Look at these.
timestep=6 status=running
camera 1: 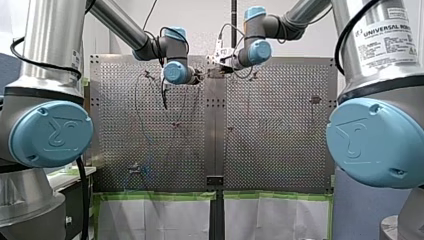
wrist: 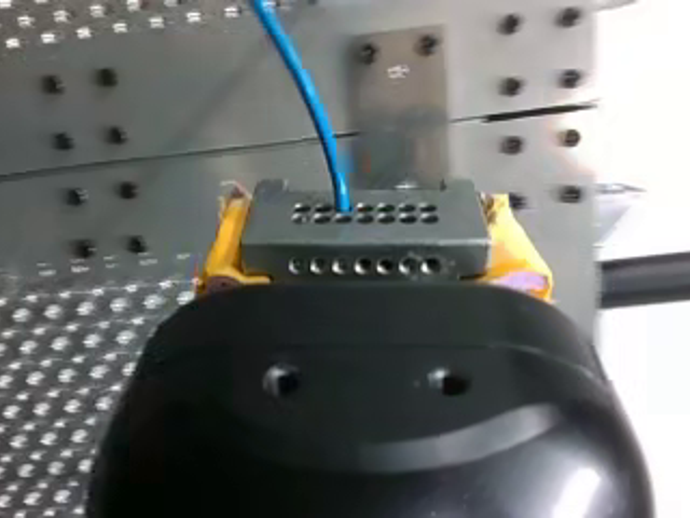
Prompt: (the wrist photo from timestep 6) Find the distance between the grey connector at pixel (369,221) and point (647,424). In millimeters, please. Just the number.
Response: 364

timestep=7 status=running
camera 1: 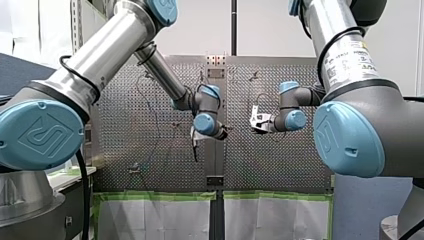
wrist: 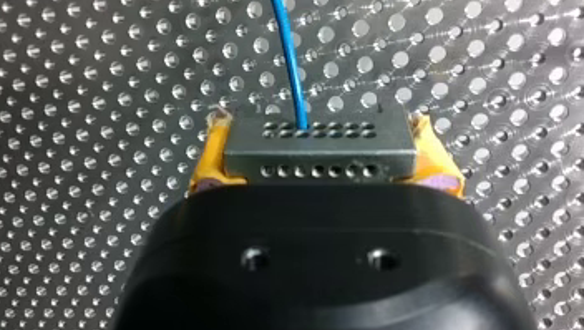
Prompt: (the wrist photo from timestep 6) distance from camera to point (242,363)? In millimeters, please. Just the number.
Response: 76

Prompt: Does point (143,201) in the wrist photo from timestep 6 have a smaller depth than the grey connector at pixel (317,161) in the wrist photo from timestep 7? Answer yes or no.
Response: No.

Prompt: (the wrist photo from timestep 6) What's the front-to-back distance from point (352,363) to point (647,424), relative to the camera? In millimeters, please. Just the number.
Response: 335

